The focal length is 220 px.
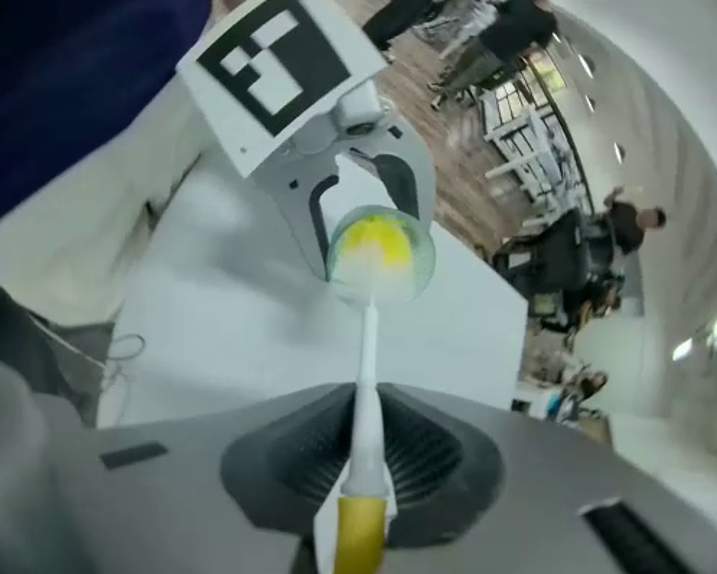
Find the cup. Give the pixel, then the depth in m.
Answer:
(380,251), 0.157 m

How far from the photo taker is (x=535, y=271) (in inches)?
44.49

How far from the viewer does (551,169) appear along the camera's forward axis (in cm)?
158.0

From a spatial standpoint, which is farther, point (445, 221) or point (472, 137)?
point (472, 137)

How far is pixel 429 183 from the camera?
0.15 metres

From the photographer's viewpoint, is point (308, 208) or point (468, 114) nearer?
point (308, 208)

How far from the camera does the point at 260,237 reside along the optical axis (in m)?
0.27

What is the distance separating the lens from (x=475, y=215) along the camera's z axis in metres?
1.94

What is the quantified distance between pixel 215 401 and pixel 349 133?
317 millimetres

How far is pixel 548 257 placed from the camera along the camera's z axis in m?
1.03

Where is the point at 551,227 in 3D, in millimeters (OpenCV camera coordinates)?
(1200, -361, 1047)

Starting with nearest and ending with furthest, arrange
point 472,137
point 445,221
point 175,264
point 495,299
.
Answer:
point 175,264, point 495,299, point 445,221, point 472,137

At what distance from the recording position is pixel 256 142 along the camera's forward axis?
0.09 metres

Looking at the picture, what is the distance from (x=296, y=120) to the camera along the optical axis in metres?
0.09

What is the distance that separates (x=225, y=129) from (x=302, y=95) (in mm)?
38

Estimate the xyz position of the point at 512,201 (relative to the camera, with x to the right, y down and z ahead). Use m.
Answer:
(2.143, -1.179, 2.500)

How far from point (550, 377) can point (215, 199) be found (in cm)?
469.1

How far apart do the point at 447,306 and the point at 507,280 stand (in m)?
1.24
